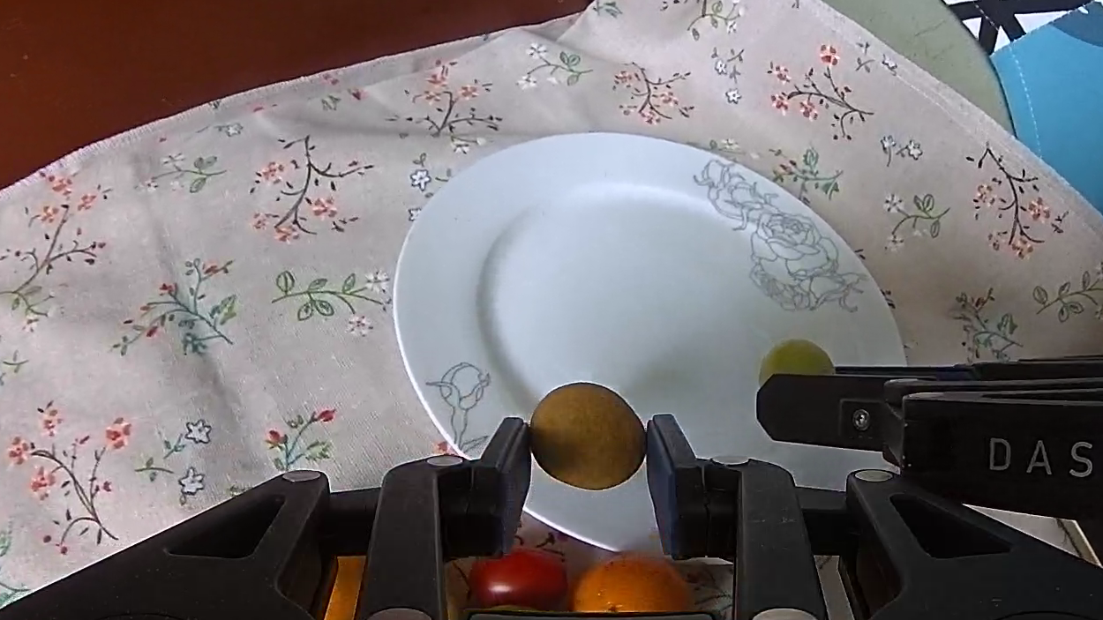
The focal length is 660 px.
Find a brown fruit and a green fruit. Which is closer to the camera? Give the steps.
Brown fruit: at (584, 435), depth ~ 14.4 cm
Green fruit: at (795, 355), depth ~ 18.7 cm
Compare the depths: 14.4 < 18.7
Answer: brown fruit
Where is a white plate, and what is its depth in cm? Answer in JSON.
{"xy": [634, 264], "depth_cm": 27.4}
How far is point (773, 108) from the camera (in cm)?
35.2
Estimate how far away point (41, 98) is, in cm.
20.7
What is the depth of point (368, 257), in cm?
25.0
